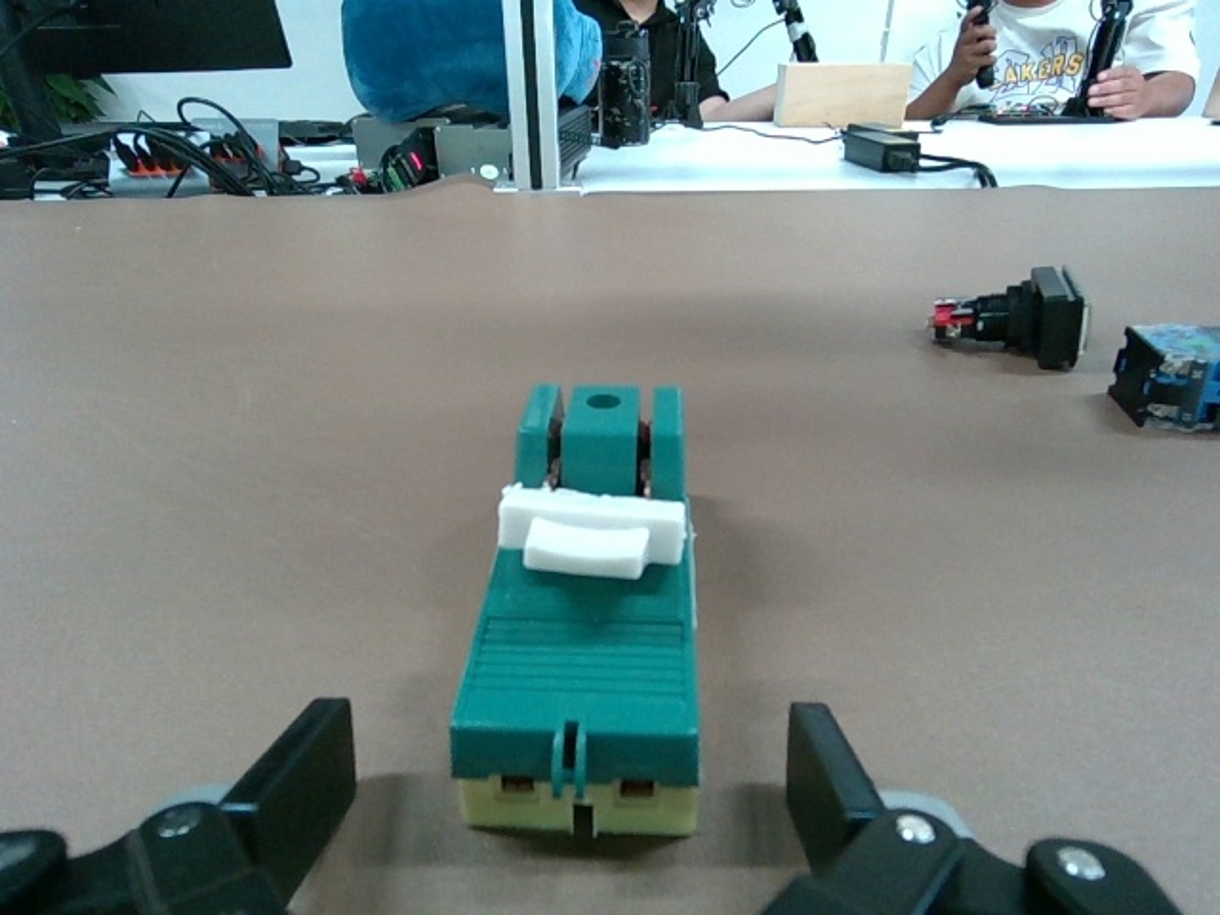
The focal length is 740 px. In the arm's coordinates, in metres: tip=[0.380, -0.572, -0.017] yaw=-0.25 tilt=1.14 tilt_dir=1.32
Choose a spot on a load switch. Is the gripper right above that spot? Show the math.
Load switch: at (582, 658)
Spot straight below the gripper: (569, 745)
Offset right in the image ~ 0.004 m
Offset up in the image ~ -0.009 m (as if seen from straight overhead; perspective puts the point's pixel above the landing spot)
Image right, in the arm's axes = (cos(yaw), sin(yaw)) = (cos(-0.25), sin(-0.25)) = (0.969, -0.247)
Image up, in the arm's axes = (-sin(yaw), cos(yaw)) = (0.247, 0.969)
Move = offset right * image right + offset up * image up = 0.004 * (0.969, -0.247) + (-0.009) * (0.247, 0.969) = (0.002, -0.010) m
Goal = tip + move = (0.380, -0.572) + (0.002, -0.010) = (0.382, -0.582) m
Length of the move = sqrt(0.002**2 + (-0.010)**2) = 0.010 m
Lined up (within 0.02 m)? 0.010 < 0.02, so yes
